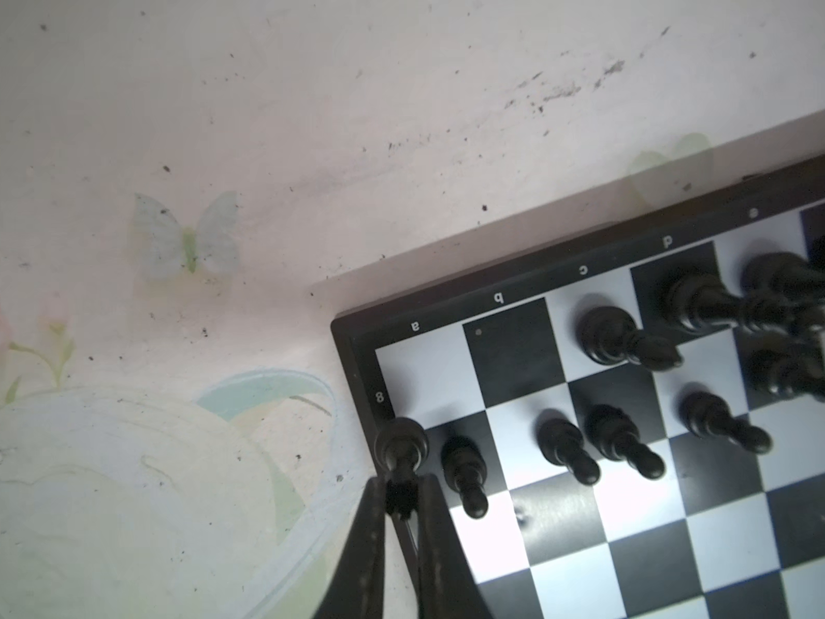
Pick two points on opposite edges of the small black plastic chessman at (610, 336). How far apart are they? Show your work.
True size: about 3.0 cm
Edges: (582, 317), (661, 371)
Size in the image = sqrt((661 - 582)^2 + (371 - 317)^2) = 96 px
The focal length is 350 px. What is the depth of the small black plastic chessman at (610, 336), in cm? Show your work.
Distance = focal length * true size / size in the image = 350 * 3.0 / 96 = 10.9 cm
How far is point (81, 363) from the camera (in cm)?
14.4
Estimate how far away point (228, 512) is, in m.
0.151
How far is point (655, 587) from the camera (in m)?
0.139
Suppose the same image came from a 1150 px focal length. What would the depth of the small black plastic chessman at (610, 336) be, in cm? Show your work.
Distance = focal length * true size / size in the image = 1150 * 3.0 / 96 = 35.9 cm
